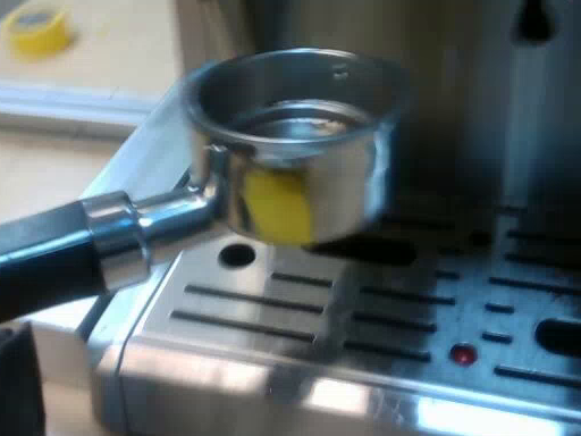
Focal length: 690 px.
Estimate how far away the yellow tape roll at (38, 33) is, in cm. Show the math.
Physical size ≈ 5.1 cm
Edges: (8, 38), (65, 25)
Apparent size = √((65 − 8)² + (38 − 25)²) = 58 px
Depth = focal length × physical size ÷ apparent size = 690 × 5.1 ÷ 58 = 60.7 cm
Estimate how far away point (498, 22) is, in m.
0.291
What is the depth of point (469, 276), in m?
0.310
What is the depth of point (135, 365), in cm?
29.3
